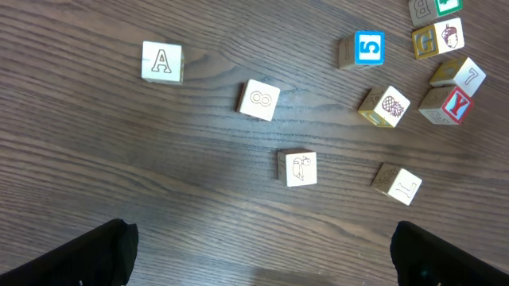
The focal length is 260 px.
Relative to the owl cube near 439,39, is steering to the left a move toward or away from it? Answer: Away from.
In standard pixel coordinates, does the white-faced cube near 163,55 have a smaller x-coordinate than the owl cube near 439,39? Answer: Yes.
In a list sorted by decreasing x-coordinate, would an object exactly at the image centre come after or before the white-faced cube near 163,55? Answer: Before.
